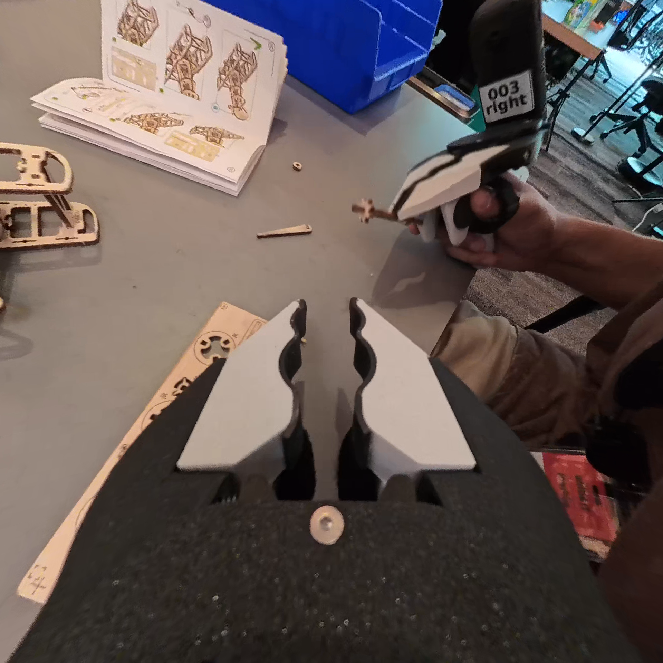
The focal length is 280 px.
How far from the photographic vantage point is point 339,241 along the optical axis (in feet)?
0.881

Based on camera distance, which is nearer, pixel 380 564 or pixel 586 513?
pixel 380 564

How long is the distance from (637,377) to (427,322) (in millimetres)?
165

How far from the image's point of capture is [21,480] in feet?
0.440

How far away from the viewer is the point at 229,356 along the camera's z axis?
96 millimetres

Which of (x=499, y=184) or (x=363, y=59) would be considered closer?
(x=499, y=184)

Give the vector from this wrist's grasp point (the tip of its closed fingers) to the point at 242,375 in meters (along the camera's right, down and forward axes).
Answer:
(-0.028, 0.028, -0.065)

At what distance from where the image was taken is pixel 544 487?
5.9 centimetres

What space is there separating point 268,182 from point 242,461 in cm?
28.3

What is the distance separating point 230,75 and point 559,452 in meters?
0.469

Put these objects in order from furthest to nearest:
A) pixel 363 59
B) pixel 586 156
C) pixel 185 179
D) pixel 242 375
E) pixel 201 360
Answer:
pixel 586 156
pixel 363 59
pixel 185 179
pixel 201 360
pixel 242 375

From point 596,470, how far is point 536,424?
0.058 meters

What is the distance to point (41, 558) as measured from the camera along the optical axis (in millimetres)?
122

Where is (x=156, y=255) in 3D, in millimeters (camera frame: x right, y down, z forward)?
(-131, -57, 208)

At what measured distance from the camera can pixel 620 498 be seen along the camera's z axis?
7.70 inches

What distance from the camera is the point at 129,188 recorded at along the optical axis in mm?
228

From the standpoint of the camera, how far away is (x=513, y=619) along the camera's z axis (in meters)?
0.040

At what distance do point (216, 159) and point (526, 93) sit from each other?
0.265 m

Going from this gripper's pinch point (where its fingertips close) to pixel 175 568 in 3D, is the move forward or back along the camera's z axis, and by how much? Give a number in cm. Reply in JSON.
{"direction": "back", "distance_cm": 10.8}

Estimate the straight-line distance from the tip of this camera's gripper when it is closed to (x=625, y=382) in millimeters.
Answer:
258

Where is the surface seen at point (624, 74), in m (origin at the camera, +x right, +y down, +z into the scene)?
(3.897, -3.420, 3.695)

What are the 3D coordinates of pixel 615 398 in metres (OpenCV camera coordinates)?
(0.237, 0.056, 0.232)

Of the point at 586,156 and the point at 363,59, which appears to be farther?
the point at 586,156

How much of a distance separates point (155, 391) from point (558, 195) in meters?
2.696

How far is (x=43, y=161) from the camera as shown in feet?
0.549

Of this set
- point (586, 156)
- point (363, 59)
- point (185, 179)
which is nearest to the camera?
point (185, 179)

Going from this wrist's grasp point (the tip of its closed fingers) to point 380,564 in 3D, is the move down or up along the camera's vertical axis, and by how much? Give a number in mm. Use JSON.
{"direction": "down", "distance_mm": 52}
